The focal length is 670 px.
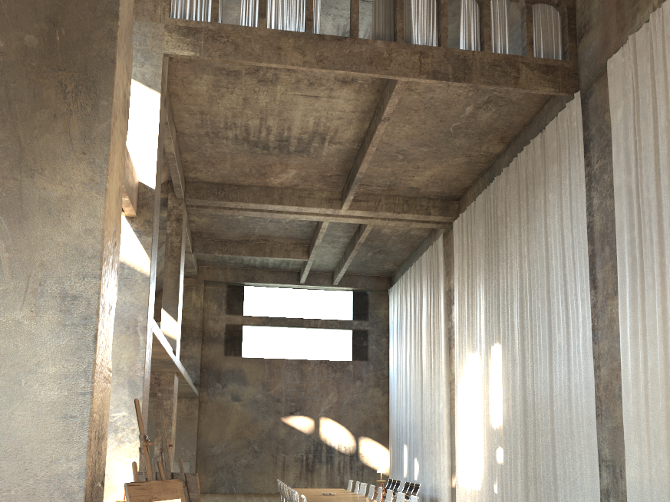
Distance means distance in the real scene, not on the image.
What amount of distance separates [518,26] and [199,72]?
7932 mm

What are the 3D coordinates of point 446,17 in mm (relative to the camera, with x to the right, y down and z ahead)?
(2163, -4488, 13859)

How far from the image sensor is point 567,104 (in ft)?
45.4

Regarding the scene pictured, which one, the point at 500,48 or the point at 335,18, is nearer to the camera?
the point at 500,48

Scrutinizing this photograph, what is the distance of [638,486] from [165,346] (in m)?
9.45

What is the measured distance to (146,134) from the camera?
12271mm

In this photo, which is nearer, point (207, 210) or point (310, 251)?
point (207, 210)

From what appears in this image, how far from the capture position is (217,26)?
13069mm

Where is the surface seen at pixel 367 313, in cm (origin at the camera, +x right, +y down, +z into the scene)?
(140, 270, 2928)

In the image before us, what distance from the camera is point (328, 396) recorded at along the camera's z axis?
28.0m

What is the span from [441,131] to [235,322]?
14683 mm

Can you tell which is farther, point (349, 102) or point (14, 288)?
point (349, 102)

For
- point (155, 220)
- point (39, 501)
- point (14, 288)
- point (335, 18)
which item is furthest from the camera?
point (335, 18)

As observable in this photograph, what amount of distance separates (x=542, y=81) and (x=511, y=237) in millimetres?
3800

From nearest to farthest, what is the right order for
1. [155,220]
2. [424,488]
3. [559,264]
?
[155,220]
[559,264]
[424,488]

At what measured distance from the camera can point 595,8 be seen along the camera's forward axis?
1355cm

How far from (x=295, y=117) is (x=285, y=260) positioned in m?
11.8

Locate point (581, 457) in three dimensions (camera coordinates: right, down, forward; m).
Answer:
(4.52, 3.77, 11.93)

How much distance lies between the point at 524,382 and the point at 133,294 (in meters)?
8.53

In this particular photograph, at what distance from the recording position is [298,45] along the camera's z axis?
13.2 meters

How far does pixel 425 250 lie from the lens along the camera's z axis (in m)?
24.3

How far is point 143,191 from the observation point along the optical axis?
39.2ft

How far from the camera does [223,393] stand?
27.4 meters
